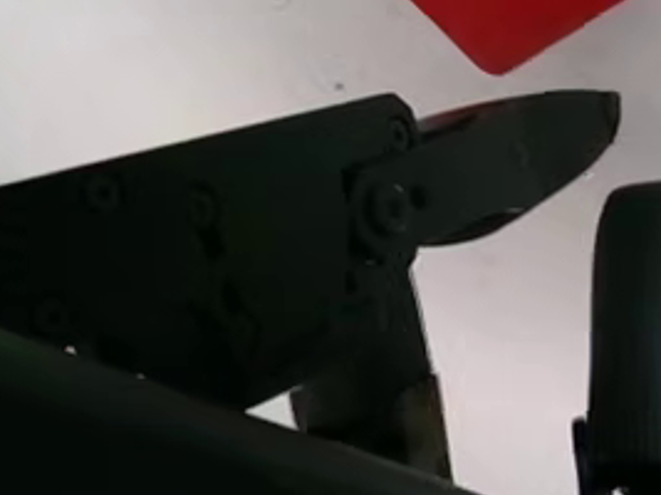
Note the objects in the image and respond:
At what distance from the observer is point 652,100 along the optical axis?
0.257 metres

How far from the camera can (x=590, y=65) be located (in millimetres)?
258

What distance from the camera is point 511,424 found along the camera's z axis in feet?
1.442

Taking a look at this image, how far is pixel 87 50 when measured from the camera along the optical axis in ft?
1.190

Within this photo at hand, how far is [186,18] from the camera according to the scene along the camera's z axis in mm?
323

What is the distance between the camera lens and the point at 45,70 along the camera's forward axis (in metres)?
0.385

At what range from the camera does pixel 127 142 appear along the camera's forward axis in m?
0.399

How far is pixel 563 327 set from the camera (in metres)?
0.361

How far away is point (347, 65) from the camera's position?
0.305 m
